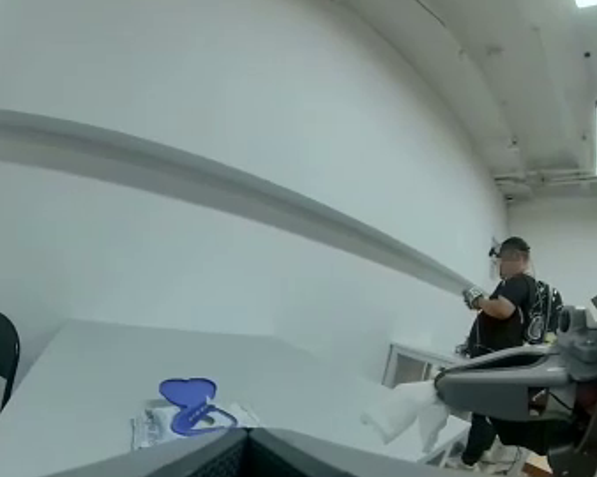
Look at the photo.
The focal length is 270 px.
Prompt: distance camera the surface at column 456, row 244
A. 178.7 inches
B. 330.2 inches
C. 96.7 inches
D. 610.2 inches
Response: C. 96.7 inches

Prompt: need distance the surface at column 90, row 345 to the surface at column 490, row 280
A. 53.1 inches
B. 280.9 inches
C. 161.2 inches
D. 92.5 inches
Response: C. 161.2 inches

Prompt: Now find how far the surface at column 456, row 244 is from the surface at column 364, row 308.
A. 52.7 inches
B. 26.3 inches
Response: A. 52.7 inches

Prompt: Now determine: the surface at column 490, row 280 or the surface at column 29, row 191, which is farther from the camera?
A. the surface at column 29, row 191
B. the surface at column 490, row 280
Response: B. the surface at column 490, row 280

